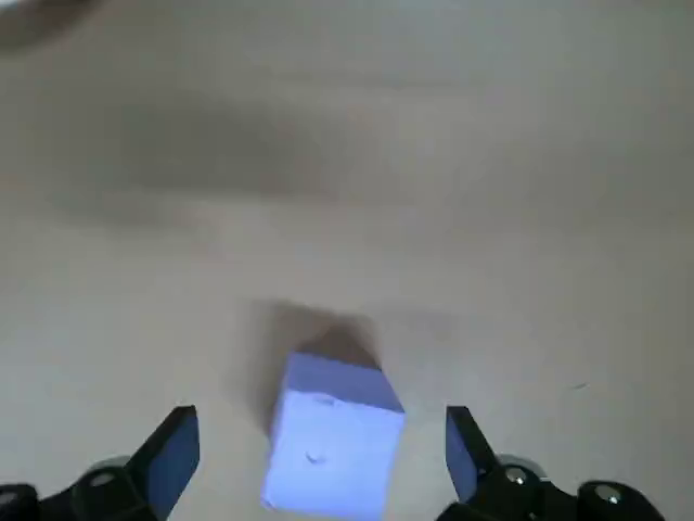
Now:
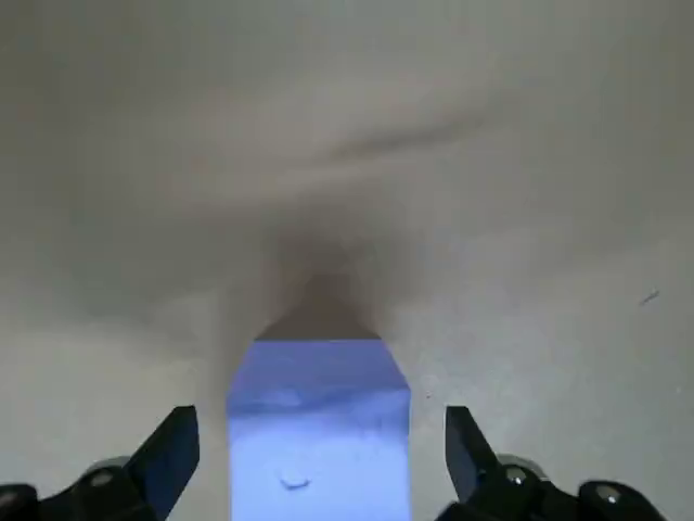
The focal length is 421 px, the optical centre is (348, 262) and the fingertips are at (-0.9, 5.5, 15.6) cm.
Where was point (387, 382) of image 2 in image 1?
[387, 404]
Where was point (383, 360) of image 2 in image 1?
[384, 387]
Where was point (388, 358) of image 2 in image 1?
[388, 387]
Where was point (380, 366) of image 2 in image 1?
[381, 391]
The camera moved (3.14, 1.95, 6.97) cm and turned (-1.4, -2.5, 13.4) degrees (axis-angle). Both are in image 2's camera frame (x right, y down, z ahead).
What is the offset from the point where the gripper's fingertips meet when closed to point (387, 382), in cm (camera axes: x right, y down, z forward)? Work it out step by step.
In image 1: (387, 404)
Lens distortion: small
Corrected for the turn = (387, 404) rotated by (1.4, 2.5, -13.4) degrees = (436, 379)
Parallax in x = 436 - 387 = 49 px
Pixels from centre = 436 - 348 = 88 px
Depth = (focal length * move right - pixels from centre * move ahead) / parallax = (421 * 3.14 - 88 * 6.97) / 49 = (1321.94 - 613.36) / 49 = 708.58 / 49 = 14.5 cm
Right of the camera = (x - centre x) * depth / focal length = (387 - 348) * 14.5 / 421 = 1.3 cm
Down from the camera = (y - centre y) * depth / focal length = (382 - 262) * 14.5 / 421 = 4.1 cm
From the fingertips = (right, down, depth) - fingertips = (1.3, 4.1, 14.5) - (-0.9, 5.5, 15.6) = (2.2, -1.4, -1.1) cm
Between the fingers? maybe
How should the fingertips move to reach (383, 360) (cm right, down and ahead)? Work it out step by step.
In image 1: (384, 387)
Lens distortion: small
Corrected for the turn = (384, 387) rotated by (1.4, 2.5, -13.4) degrees = (429, 363)
Parallax in x = 429 - 383 = 46 px
Pixels from centre = 429 - 348 = 81 px
Depth = (focal length * move right - pixels from centre * move ahead) / parallax = (421 * 3.14 - 81 * 6.97) / 46 = (1321.94 - 564.57) / 46 = 757.37 / 46 = 16.5 cm
Right of the camera = (x - centre x) * depth / focal length = (383 - 348) * 16.5 / 421 = 1.4 cm
Down from the camera = (y - centre y) * depth / focal length = (360 - 262) * 16.5 / 421 = 3.8 cm
From the fingertips = (right, down, depth) - fingertips = (1.4, 3.8, 16.5) - (-0.9, 5.5, 15.6) = (2.3, -1.7, 0.9) cm
Between the fingers? maybe
